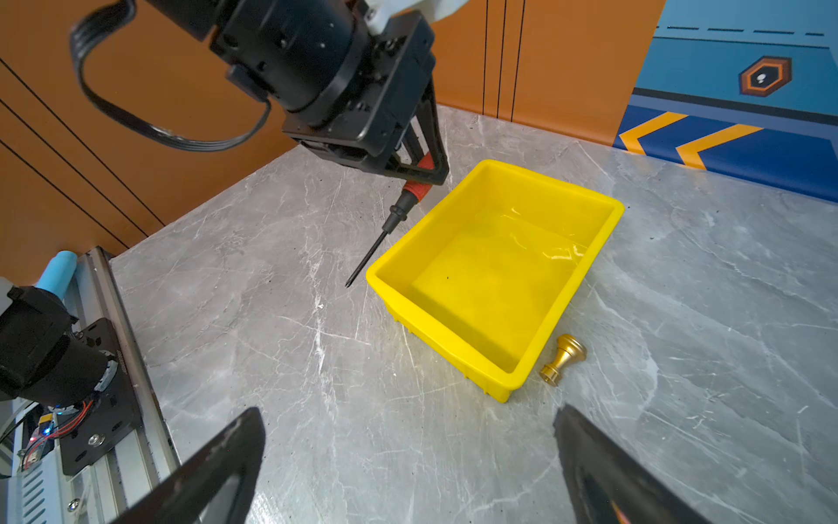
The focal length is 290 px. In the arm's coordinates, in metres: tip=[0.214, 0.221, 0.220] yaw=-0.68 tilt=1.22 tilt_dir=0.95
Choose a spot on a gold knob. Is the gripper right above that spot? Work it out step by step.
Gold knob: at (571, 353)
Going straight down, the gripper lands at: (446, 495)
Offset right in the image ≈ 0.131 m
Offset up in the image ≈ 0.096 m
Image right, in the arm's axes = (cos(yaw), sin(yaw)) = (cos(-0.68), sin(-0.68)) = (0.778, -0.629)
Image up, in the arm's axes = (-sin(yaw), cos(yaw)) = (0.629, 0.778)
Move = offset right * image right + offset up * image up = 0.131 * (0.778, -0.629) + 0.096 * (0.629, 0.778) = (0.162, -0.008) m
Target = tip + move = (0.214, 0.221) + (0.162, -0.008) = (0.376, 0.213) m
Distance to move = sqrt(0.162^2 + (-0.008)^2) = 0.162 m
Lined up (within 0.02 m)? 0.162 >= 0.02, so no
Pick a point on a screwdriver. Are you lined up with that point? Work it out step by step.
Screwdriver: at (414, 190)
Going straight down, the gripper lands at: (446, 495)
Offset right in the image ≈ 0.002 m
Offset up in the image ≈ 0.165 m
Image right, in the arm's axes = (cos(yaw), sin(yaw)) = (cos(-0.68), sin(-0.68)) = (0.778, -0.629)
Image up, in the arm's axes = (-sin(yaw), cos(yaw)) = (0.629, 0.778)
Move = offset right * image right + offset up * image up = 0.002 * (0.778, -0.629) + 0.165 * (0.629, 0.778) = (0.105, 0.127) m
Target = tip + move = (0.214, 0.221) + (0.105, 0.127) = (0.319, 0.348) m
Distance to move = sqrt(0.105^2 + 0.127^2) = 0.165 m
Lined up (within 0.02 m)? 0.165 >= 0.02, so no
